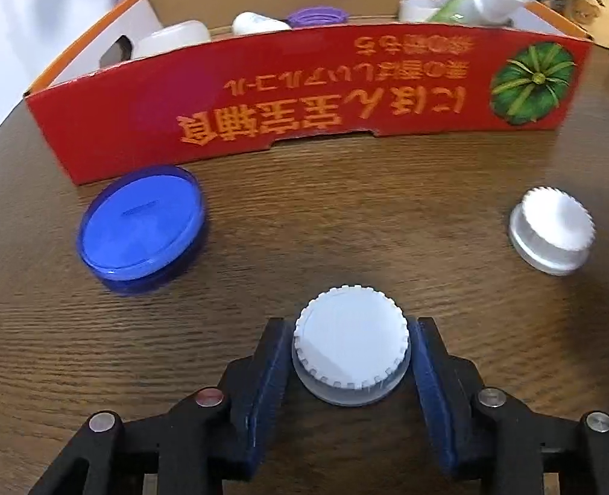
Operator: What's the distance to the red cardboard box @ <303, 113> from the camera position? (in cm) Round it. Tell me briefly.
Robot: 18 centimeters, roughly.
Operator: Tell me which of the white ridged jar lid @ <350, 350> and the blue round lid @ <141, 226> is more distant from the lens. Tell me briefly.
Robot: The blue round lid is more distant.
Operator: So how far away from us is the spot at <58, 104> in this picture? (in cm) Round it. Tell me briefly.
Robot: About 15 centimeters from the camera.
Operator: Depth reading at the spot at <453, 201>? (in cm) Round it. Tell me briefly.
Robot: It's roughly 17 centimeters from the lens.
